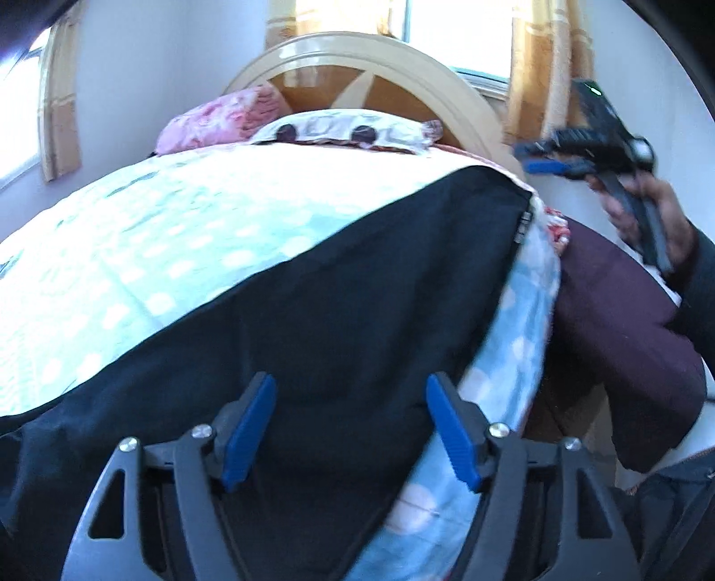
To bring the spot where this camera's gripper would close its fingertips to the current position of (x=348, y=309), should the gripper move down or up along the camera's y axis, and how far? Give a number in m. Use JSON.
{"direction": "up", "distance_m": 0.032}

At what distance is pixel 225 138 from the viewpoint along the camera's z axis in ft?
2.892

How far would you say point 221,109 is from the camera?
2.847ft

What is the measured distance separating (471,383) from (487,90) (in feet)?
3.602

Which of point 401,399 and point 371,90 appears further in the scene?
point 371,90

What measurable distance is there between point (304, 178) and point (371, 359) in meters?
0.417

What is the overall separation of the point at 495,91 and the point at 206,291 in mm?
1135

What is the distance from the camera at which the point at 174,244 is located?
280 mm

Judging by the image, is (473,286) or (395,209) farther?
(395,209)

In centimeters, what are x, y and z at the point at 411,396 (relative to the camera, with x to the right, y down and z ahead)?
(3.7, 5.4, 15.4)

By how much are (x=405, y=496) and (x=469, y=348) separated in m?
0.110

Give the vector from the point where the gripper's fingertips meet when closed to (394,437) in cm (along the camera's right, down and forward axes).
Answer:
(2.5, 3.8, 0.7)

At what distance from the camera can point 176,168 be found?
0.605 m

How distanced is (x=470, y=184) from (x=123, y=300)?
0.415m

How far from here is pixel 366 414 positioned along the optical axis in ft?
0.478

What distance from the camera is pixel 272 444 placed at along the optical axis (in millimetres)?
128

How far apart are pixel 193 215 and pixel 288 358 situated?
12.37 inches

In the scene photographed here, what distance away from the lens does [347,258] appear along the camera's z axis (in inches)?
8.87

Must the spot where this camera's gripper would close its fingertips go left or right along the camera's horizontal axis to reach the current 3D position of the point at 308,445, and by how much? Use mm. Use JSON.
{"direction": "left", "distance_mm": 22}

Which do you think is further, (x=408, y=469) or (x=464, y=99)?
(x=464, y=99)

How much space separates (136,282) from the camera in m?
0.221

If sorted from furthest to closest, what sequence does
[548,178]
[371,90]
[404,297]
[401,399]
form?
[371,90], [548,178], [404,297], [401,399]

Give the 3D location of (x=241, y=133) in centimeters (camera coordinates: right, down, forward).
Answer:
(-44.5, -71.5, 90.4)

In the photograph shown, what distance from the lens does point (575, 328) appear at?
0.222 metres

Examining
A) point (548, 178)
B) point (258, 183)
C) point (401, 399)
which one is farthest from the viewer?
point (548, 178)

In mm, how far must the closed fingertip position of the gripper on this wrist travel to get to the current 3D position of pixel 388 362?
46

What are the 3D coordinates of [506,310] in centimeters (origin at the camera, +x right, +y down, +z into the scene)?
(13.3, 0.4, 20.4)
